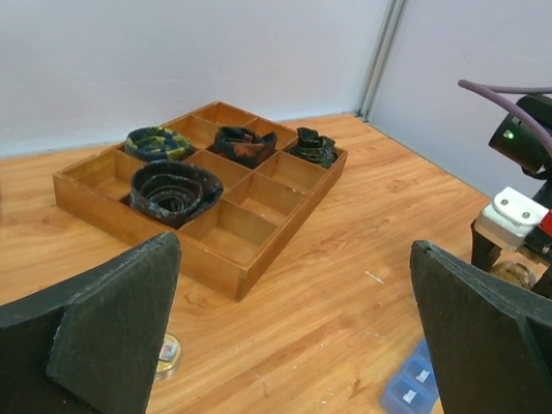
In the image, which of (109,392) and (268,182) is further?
(268,182)

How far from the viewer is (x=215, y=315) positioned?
16.26 inches

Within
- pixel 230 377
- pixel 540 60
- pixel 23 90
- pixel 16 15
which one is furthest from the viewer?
pixel 540 60

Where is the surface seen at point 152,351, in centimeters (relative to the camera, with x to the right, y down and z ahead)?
(-3.8, 4.4, 12.7)

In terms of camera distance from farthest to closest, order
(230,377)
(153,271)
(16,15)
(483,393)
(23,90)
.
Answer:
(23,90)
(16,15)
(230,377)
(153,271)
(483,393)

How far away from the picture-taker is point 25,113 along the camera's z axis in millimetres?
573

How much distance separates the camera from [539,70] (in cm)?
70.5

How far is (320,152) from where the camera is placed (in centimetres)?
62.6

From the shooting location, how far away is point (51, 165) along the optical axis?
57.0cm

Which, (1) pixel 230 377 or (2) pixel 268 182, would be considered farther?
(2) pixel 268 182

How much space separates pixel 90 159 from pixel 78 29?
19.2cm

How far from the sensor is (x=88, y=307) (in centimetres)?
8.8

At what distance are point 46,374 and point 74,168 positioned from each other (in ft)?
1.548

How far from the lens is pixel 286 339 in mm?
404

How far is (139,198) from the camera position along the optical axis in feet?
1.421

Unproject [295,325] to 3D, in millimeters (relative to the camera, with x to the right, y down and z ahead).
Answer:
(21, 122, 420)

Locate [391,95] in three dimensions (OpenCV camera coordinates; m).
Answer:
(0.282, -0.270, 0.962)

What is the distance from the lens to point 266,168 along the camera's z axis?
60.1cm

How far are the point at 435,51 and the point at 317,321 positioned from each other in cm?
69.1

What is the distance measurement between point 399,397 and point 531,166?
0.869ft

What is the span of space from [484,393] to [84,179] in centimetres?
51.6

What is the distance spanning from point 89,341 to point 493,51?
88.0 cm

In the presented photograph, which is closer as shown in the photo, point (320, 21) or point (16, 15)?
point (16, 15)
